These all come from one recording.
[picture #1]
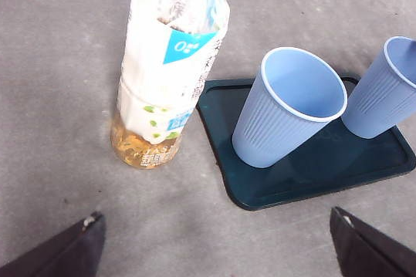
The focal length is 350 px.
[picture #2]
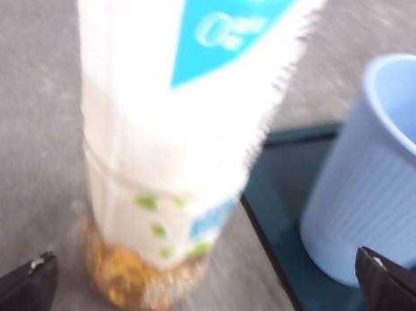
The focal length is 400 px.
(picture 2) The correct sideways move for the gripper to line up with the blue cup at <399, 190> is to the right.
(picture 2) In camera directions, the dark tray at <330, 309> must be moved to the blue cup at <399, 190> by 1.1 cm right, 6.8 cm up and 5.5 cm back.
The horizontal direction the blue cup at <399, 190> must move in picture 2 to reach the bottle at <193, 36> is left.
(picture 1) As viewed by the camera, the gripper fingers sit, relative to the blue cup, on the left.
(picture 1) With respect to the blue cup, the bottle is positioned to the left in the frame.
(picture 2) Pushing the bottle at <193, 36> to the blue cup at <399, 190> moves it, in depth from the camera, farther
